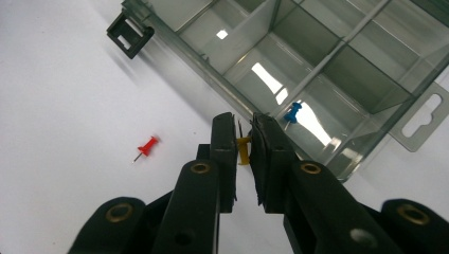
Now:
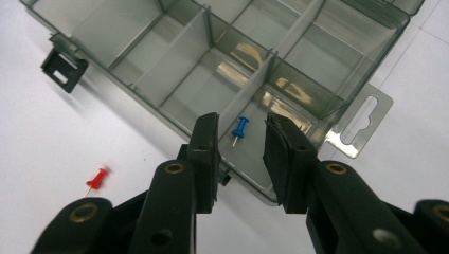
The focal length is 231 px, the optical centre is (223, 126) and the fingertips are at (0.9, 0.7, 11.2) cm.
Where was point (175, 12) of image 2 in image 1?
out of view
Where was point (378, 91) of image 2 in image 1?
[444, 90]
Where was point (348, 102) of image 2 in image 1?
[416, 96]
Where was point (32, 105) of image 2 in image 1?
[88, 68]
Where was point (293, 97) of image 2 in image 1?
[347, 89]
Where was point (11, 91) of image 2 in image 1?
[69, 53]
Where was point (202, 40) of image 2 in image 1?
[266, 23]
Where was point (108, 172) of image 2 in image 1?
[158, 141]
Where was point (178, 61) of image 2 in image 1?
[242, 40]
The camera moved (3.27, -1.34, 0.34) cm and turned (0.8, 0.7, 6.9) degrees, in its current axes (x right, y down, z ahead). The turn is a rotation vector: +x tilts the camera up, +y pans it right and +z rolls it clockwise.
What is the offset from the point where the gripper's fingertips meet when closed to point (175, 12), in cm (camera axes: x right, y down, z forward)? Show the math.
Same point in image 1: out of view, so can't triangulate
Depth: about 17.0 cm
Right of the camera = (x - centre x) * depth / focal length = (175 - 223) * 17.0 / 231 = -3.5 cm
Down from the camera = (y - centre y) * depth / focal length = (12 - 126) * 17.0 / 231 = -8.4 cm
From the fingertips = (right, down, depth) - fingertips = (-3.5, -8.4, 17.0) - (0.9, 0.7, 11.2) = (-4.4, -9.1, 5.8) cm
Between the fingers? no
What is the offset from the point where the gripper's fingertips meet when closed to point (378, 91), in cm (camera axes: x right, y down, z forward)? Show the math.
Same point in image 1: (444, 90)
Lens distortion: small
Without the rotation = (444, 90) rotated by (-0.8, -0.7, -6.9) degrees = (432, 68)
Disparity in x = 432 - 378 = 54 px
Pixels from centre = 432 - 223 = 209 px
Depth = (focal length * move right - pixels from centre * move ahead) / disparity = (231 * 3.27 - 209 * 0.34) / 54 = (755.37 - 71.06) / 54 = 684.31 / 54 = 12.7 cm
Right of the camera = (x - centre x) * depth / focal length = (378 - 223) * 12.7 / 231 = 8.5 cm
Down from the camera = (y - centre y) * depth / focal length = (91 - 126) * 12.7 / 231 = -1.9 cm
From the fingertips = (right, down, depth) - fingertips = (8.5, -1.9, 12.7) - (0.9, 0.7, 11.2) = (7.6, -2.6, 1.5) cm
Between the fingers? no
